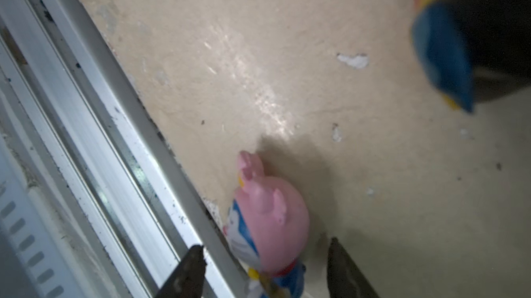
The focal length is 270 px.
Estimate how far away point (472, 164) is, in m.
0.083
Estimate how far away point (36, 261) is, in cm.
16.1
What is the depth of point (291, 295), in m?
0.093
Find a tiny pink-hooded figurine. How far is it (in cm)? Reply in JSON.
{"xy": [266, 228], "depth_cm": 8.5}
